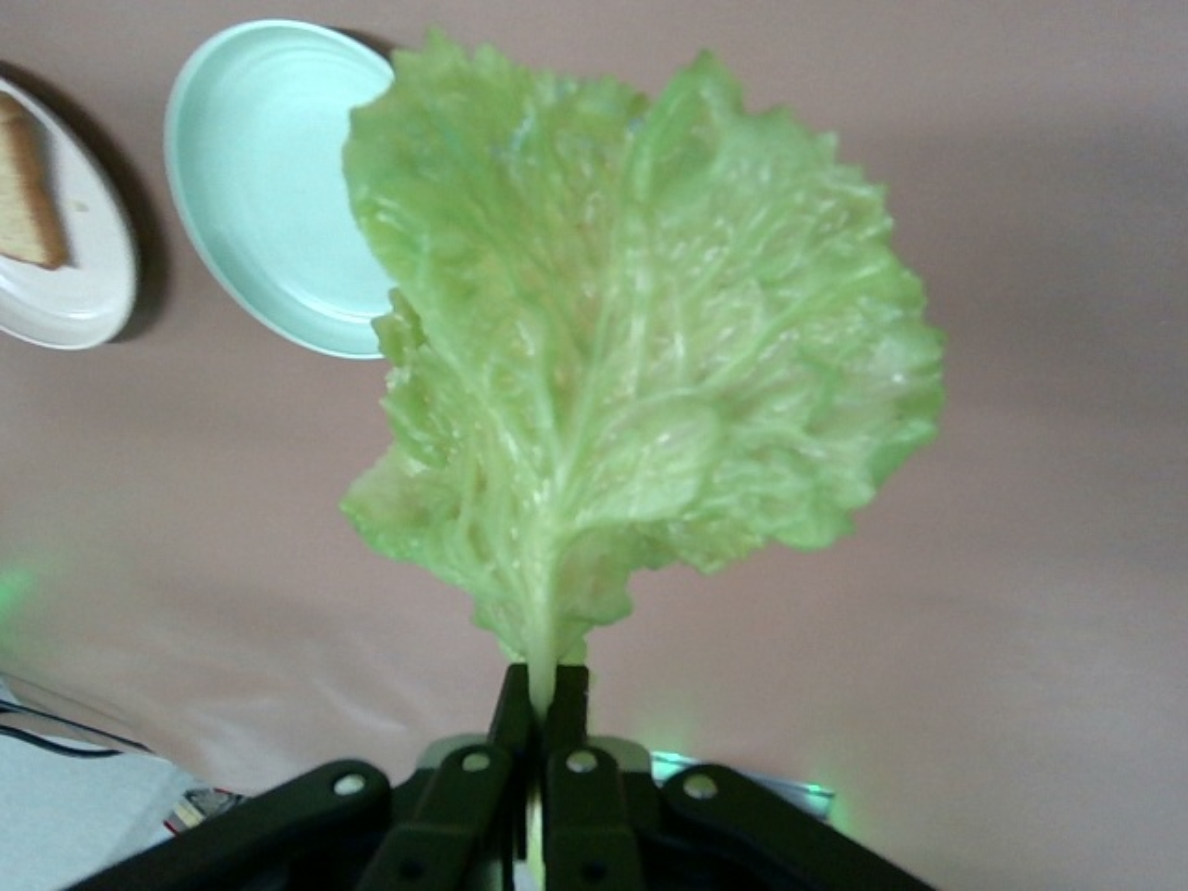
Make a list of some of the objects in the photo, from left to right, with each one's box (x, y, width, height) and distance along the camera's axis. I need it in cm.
white plate: [0, 78, 137, 271]; 54.1 cm
mint green plate: [165, 20, 229, 338]; 42.6 cm

